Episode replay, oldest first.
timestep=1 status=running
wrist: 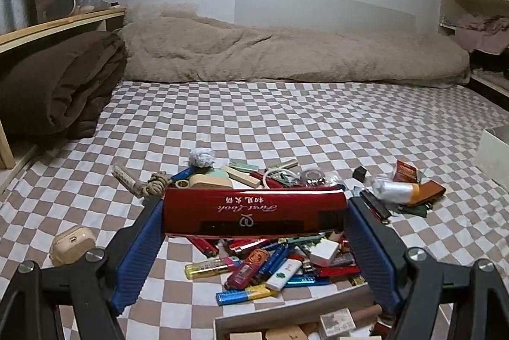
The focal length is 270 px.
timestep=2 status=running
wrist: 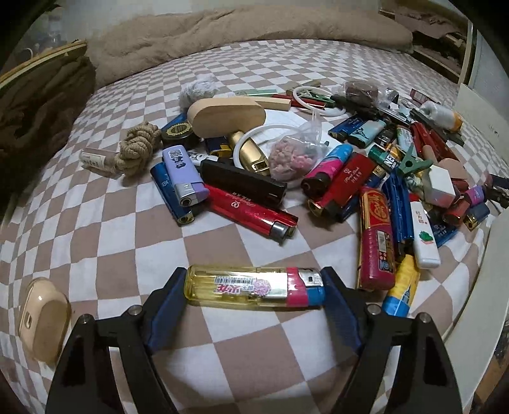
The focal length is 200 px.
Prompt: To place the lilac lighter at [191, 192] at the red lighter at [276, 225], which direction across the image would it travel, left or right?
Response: right

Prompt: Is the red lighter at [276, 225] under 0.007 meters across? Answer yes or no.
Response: no

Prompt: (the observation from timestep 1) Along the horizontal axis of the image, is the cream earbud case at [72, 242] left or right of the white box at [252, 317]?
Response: left

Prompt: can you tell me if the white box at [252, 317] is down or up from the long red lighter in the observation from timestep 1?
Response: down

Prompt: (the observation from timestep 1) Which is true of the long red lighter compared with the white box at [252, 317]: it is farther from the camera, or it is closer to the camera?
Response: closer

